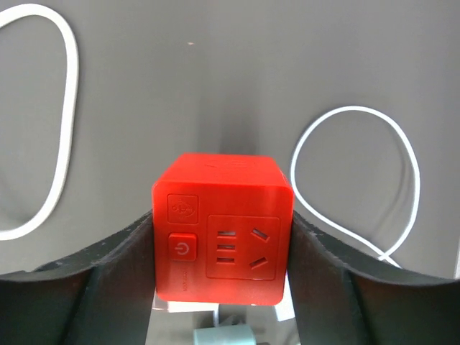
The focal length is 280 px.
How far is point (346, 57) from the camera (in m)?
0.21
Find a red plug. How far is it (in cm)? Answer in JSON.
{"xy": [223, 206], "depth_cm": 11.5}
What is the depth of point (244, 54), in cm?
20.4
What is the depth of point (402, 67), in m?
0.21
